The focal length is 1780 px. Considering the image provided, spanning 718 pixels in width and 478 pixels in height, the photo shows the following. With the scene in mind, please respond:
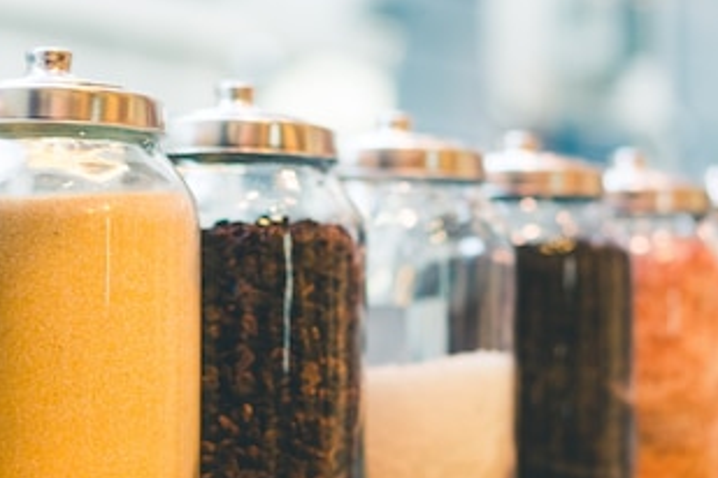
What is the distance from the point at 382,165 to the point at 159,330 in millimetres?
309

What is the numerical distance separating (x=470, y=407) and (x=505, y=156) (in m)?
0.25

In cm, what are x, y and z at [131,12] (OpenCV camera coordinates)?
(-39, -39, 307)

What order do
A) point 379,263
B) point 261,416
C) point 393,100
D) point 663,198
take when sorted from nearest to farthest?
point 261,416 → point 379,263 → point 663,198 → point 393,100

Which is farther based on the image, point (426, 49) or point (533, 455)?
point (426, 49)

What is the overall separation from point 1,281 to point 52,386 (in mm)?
59

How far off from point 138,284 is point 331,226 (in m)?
0.17

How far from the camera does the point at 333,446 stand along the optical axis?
3.37 feet

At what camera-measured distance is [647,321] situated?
1.36m

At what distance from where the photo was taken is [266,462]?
1006 mm

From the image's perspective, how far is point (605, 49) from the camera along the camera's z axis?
3.71 m

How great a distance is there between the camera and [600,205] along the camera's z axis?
132cm

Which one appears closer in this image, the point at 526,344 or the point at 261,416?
the point at 261,416

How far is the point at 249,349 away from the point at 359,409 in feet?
0.30

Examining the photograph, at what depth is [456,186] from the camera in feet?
3.98

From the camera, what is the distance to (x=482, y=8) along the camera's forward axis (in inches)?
154

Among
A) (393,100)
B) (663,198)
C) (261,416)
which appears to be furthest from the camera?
(393,100)

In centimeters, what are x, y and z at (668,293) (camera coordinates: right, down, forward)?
(24, 4, 136)

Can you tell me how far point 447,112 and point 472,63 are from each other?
12cm

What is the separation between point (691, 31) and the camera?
3654 mm

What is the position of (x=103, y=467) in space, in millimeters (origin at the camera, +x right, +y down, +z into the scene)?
(-129, 116, 899)

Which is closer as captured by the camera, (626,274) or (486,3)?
(626,274)

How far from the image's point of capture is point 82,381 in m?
0.90
